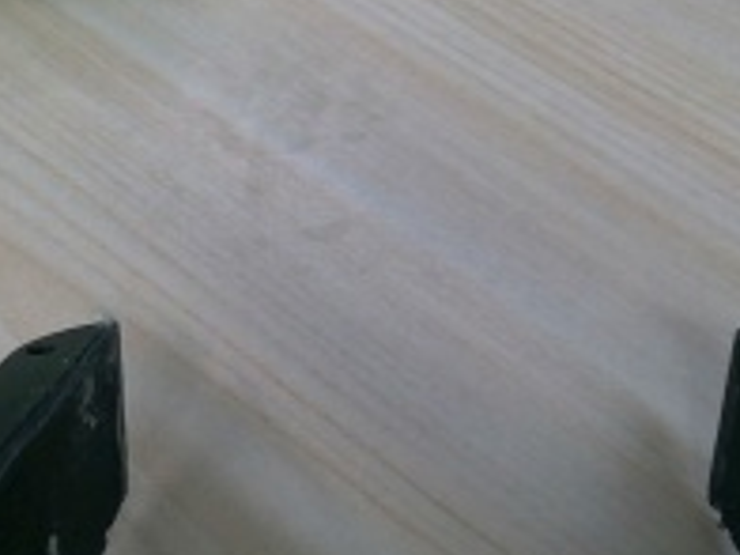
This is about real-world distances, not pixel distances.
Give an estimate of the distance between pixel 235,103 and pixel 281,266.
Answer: 2.9 centimetres
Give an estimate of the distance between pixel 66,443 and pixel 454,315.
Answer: 5.8 centimetres
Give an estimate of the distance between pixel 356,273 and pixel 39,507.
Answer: 5.9 centimetres
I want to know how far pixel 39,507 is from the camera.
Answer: 6.9 centimetres
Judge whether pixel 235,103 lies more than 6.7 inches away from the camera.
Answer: No
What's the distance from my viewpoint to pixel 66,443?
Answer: 7.6 centimetres
